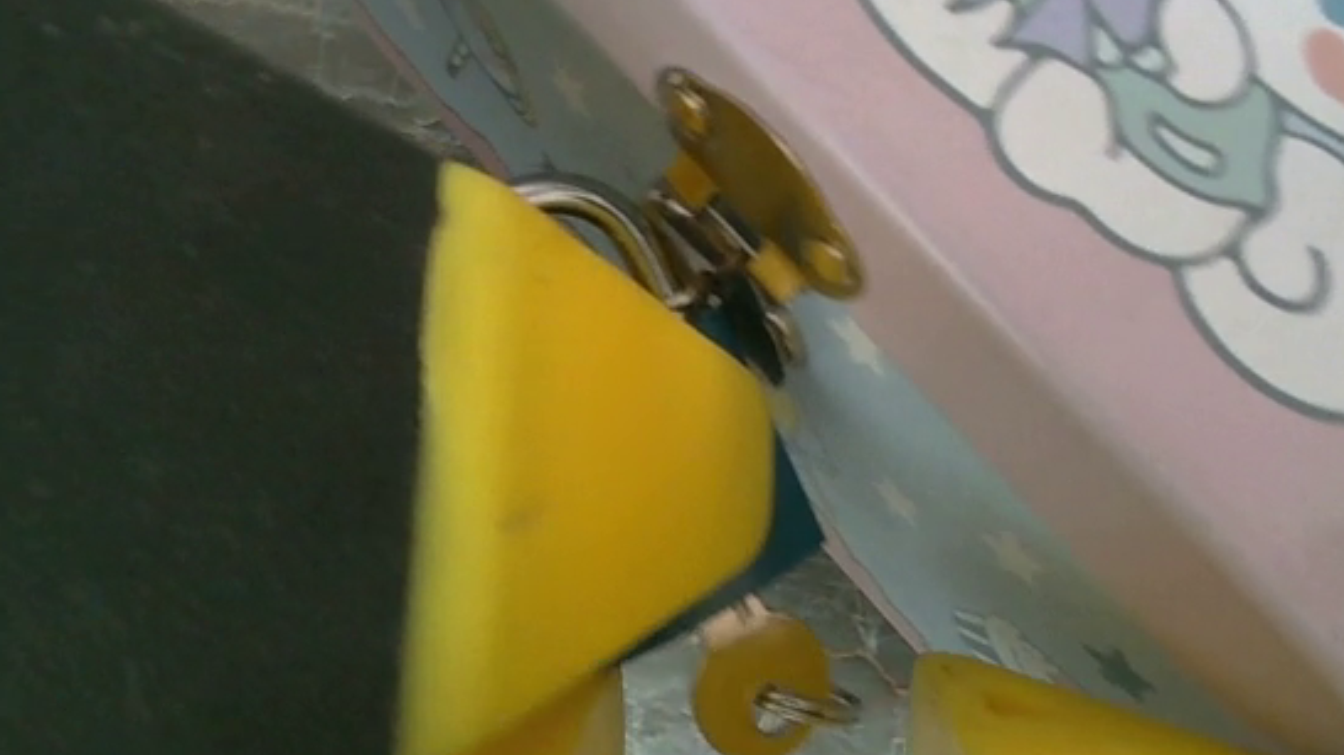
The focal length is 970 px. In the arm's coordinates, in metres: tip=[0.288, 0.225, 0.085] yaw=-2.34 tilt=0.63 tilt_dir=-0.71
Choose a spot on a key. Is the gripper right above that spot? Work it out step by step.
Key: pixel (756, 694)
Spot straight below the gripper: (770, 693)
Error right in the picture ≈ -0.001 m
Error up in the picture ≈ 0.000 m
Picture right, in the arm's axes = (cos(yaw), sin(yaw)) = (cos(-2.34), sin(-2.34)) = (-0.696, -0.718)
Picture up, in the arm's axes = (-sin(yaw), cos(yaw)) = (0.718, -0.696)
Move = error right · picture right + error up · picture up = -0.001 · (-0.696, -0.718) + 0.000 · (0.718, -0.696) = (0.001, 0.001) m
Target = tip + move = (0.288, 0.225) + (0.001, 0.001) = (0.289, 0.226) m
Distance to move = √(0.001² + 0.001²) = 0.001 m
Lined up (within 0.02 m)? 0.001 < 0.02, so yes
